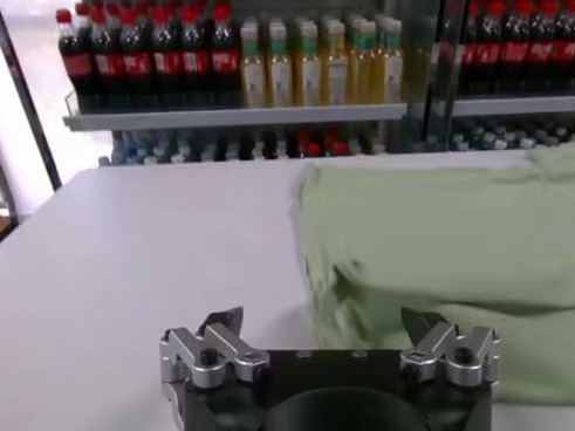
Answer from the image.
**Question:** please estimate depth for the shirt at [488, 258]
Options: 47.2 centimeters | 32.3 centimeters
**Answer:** 32.3 centimeters

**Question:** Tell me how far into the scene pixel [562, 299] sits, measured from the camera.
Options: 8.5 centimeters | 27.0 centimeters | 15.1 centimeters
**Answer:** 27.0 centimeters

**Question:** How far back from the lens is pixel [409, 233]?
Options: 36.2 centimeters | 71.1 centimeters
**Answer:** 36.2 centimeters

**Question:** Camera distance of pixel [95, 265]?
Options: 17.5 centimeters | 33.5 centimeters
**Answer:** 33.5 centimeters

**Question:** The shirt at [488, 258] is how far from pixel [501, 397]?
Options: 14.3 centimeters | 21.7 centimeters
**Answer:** 14.3 centimeters

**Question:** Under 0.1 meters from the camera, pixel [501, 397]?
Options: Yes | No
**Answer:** No

